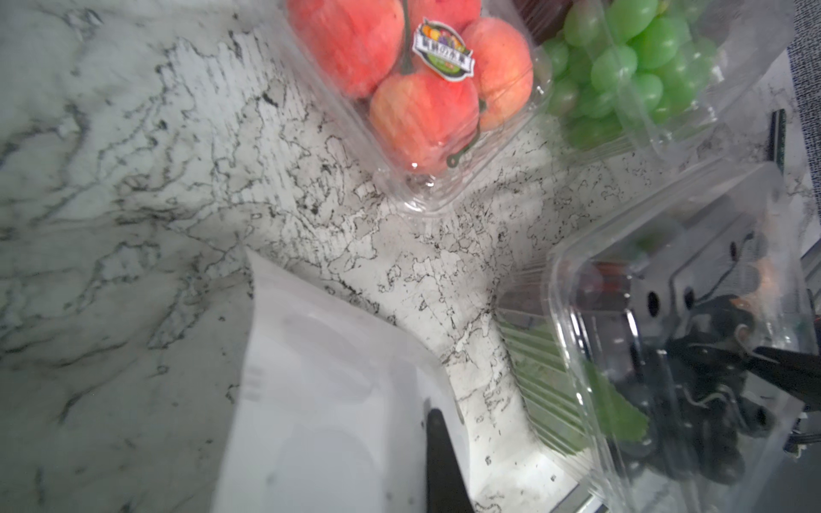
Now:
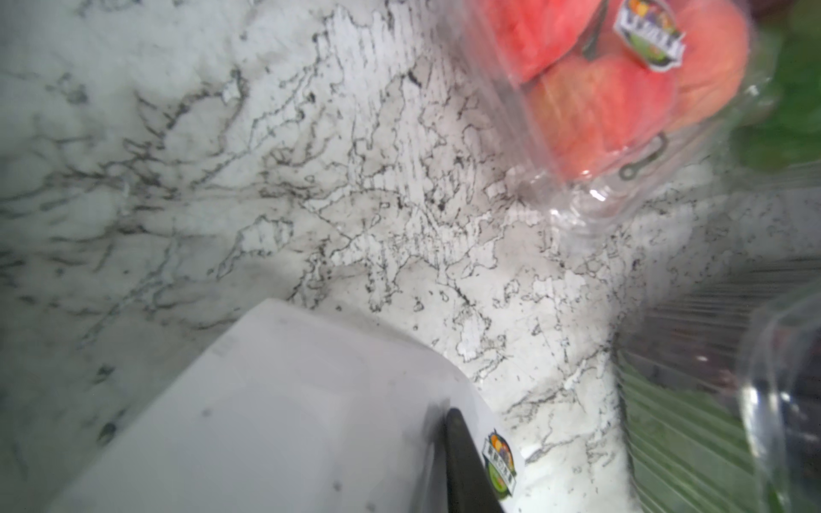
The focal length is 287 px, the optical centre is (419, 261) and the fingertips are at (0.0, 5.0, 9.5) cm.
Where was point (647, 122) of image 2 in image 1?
[456, 120]
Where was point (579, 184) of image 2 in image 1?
[414, 175]
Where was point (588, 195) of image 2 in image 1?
[426, 183]
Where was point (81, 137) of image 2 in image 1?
out of view
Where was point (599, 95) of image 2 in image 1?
[412, 103]
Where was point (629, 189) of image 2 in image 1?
[458, 174]
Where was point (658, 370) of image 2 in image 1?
[532, 319]
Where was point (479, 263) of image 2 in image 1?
[359, 255]
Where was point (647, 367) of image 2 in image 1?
[524, 318]
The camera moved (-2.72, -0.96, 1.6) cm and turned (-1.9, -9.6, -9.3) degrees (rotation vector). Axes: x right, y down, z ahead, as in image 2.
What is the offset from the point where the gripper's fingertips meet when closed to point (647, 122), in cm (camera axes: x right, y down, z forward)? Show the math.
In image 1: (456, 120)
Lens distortion: small
With the camera's turn undone = (456, 120) rotated by (1.9, 9.6, 9.3) degrees = (532, 114)
Shift in x = 532 − 647 = -115 px
Pixels from centre = 532 − 419 = 113 px
Depth = (focal length × move right − pixels from centre × move ahead) / shift = (287 × (-2.72) − 113 × 1.6) / (-115) = (-780.64 − 180.8) / (-115) = -961.44 / (-115) = 8.4 cm
Right of the camera ≈ 6.6 cm
Down from the camera ≈ -3.8 cm
Offset = (right, down, depth) − fingertips = (6.6, -3.8, 8.4) − (0.0, 5.0, 9.5) = (6.6, -8.8, -1.1) cm
Would closing now pinch that exact spot? no
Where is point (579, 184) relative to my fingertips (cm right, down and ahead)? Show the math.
In image 1: (414, 175)
Lens distortion: small
With the camera's turn undone = (414, 175) rotated by (1.9, 9.6, 9.3) degrees = (478, 167)
Shift in x = 478 − 579 = -101 px
Pixels from centre = 478 − 419 = 59 px
Depth = (focal length × move right − pixels from centre × move ahead) / shift = (287 × (-2.72) − 59 × 1.6) / (-101) = (-780.64 − 94.4) / (-101) = -875.04 / (-101) = 8.7 cm
Right of the camera = (x − centre x) × depth / focal length = (579 − 419) × 8.7 / 287 = 4.9 cm
Down from the camera = (y − centre y) × depth / focal length = (184 − 261) × 8.7 / 287 = -2.3 cm
Offset = (right, down, depth) − fingertips = (4.9, -2.3, 8.7) − (0.0, 5.0, 9.5) = (4.9, -7.3, -0.8) cm
Would closing now pinch that exact spot? no
